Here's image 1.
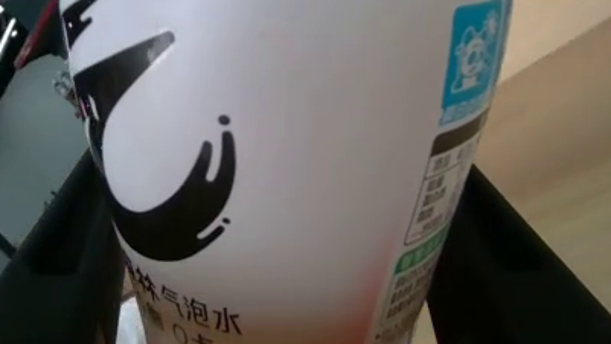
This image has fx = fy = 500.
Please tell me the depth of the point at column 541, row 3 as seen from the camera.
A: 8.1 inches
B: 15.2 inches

B

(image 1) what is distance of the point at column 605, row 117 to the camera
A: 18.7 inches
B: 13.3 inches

B

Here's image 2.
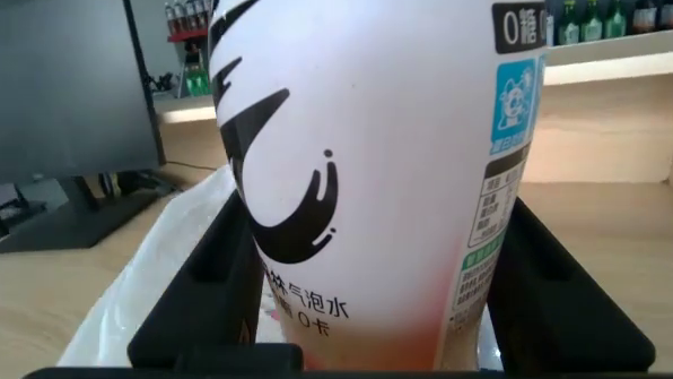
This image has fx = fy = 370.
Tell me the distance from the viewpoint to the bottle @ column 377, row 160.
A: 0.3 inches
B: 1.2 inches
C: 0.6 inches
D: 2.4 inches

D

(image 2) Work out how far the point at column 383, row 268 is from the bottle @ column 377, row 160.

0.9 inches

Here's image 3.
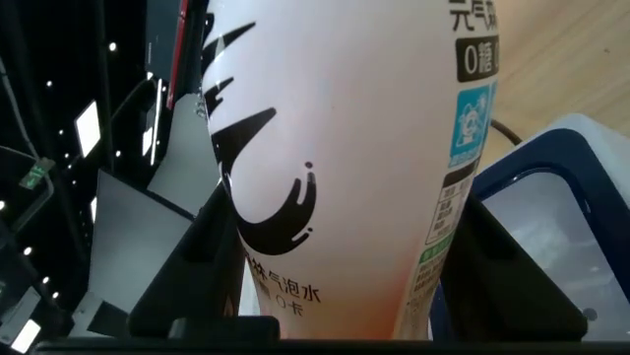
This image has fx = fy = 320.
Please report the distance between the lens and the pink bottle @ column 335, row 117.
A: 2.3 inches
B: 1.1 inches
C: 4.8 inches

A

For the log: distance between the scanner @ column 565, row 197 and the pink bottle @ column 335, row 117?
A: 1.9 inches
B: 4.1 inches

B

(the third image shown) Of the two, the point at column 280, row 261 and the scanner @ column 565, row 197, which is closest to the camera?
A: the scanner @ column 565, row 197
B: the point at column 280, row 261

B

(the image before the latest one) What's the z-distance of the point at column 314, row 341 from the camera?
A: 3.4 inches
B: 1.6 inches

A

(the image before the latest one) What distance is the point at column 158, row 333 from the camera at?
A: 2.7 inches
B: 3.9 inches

A

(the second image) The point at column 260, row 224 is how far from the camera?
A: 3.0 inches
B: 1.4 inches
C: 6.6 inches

A

